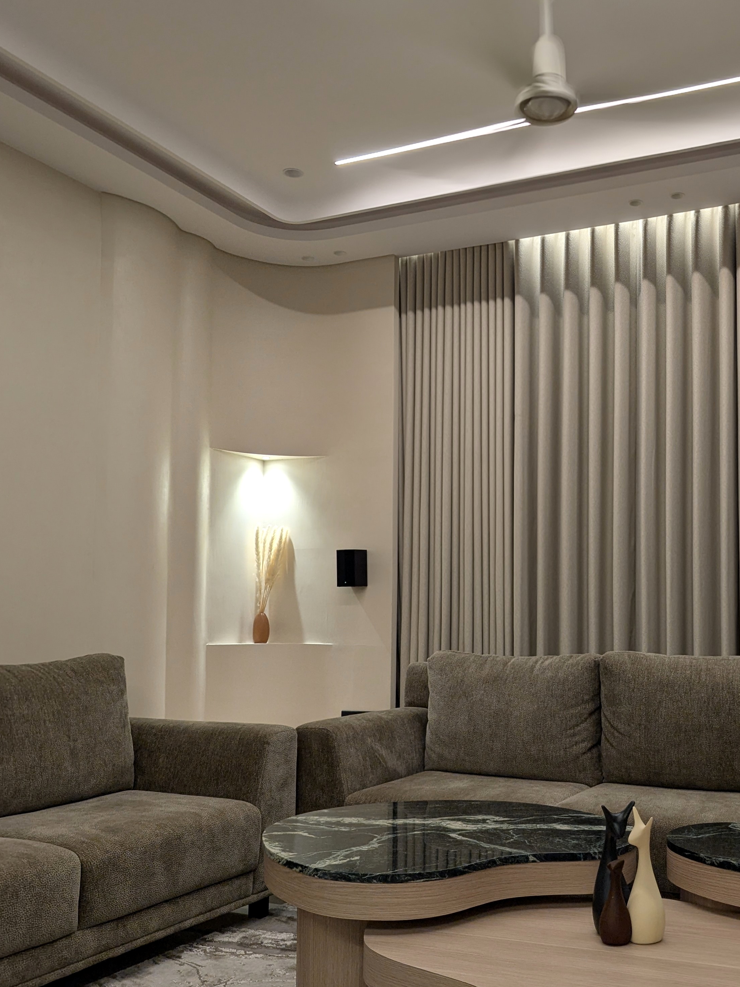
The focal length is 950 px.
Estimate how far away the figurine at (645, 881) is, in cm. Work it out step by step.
Endpoints: (635, 807), (649, 943)
Physical size: about 28.7 cm
Size in the image = sqrt((649 - 635)^2 + (943 - 807)^2) = 137 px
Depth = focal length * physical size / size in the image = 950 * 28.7 / 137 = 199.0 cm
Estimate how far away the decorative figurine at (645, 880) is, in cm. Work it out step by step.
Endpoints: (633, 807), (649, 943)
Physical size: about 28.9 cm
Size in the image = sqrt((649 - 633)^2 + (943 - 807)^2) = 137 px
Depth = focal length * physical size / size in the image = 950 * 28.9 / 137 = 200.4 cm
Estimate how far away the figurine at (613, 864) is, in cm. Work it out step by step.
Endpoints: (629, 801), (617, 945)
Physical size: about 31.1 cm
Size in the image = sqrt((629 - 617)^2 + (945 - 801)^2) = 144 px
Depth = focal length * physical size / size in the image = 950 * 31.1 / 144 = 205.2 cm
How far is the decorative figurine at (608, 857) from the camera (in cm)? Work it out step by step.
Endpoints: (628, 801), (616, 945)
Physical size: about 30.9 cm
Size in the image = sqrt((628 - 616)^2 + (945 - 801)^2) = 144 px
Depth = focal length * physical size / size in the image = 950 * 30.9 / 144 = 203.9 cm
